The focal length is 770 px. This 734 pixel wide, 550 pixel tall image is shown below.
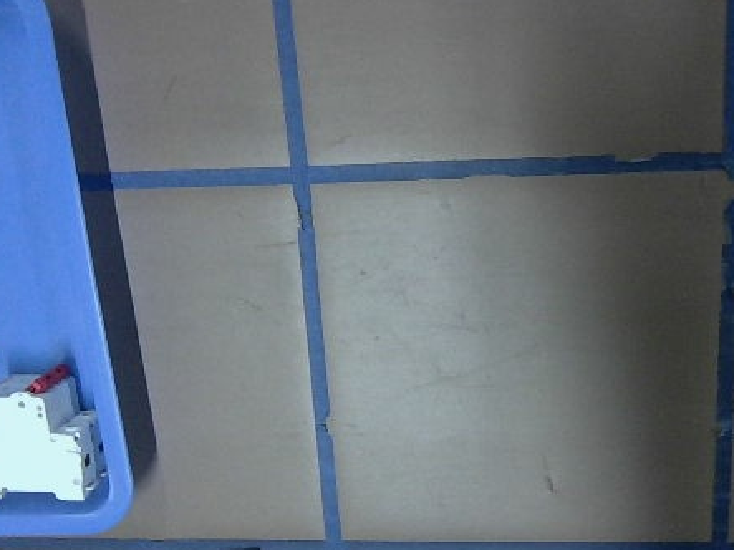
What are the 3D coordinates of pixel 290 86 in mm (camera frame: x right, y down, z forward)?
(-42, -104, 433)

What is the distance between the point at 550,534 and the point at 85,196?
0.35 m

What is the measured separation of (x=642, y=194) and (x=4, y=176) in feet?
1.21

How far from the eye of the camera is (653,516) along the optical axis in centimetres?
45.8

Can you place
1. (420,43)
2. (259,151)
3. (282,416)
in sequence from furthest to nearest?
(282,416) → (259,151) → (420,43)

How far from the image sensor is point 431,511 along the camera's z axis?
480 mm

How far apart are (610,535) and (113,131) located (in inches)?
15.10

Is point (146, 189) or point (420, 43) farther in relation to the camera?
point (146, 189)

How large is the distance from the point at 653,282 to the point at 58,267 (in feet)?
1.15

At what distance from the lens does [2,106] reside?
460 millimetres

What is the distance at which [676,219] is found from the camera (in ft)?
1.36

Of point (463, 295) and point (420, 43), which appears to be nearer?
point (420, 43)

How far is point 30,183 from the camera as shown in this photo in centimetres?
46.8

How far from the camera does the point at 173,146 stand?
1.481 ft

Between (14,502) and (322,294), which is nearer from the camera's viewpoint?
(322,294)

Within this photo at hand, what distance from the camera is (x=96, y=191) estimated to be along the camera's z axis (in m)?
0.47

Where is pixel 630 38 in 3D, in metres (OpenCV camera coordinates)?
(0.139, -0.125, 0.398)

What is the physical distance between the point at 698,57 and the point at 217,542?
0.41m

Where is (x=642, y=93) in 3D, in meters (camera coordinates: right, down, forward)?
(0.147, -0.098, 0.403)

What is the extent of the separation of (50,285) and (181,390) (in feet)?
0.33

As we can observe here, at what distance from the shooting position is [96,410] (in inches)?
18.47

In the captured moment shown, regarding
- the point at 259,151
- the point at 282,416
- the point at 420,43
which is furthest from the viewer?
the point at 282,416

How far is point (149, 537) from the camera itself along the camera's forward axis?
1.696ft
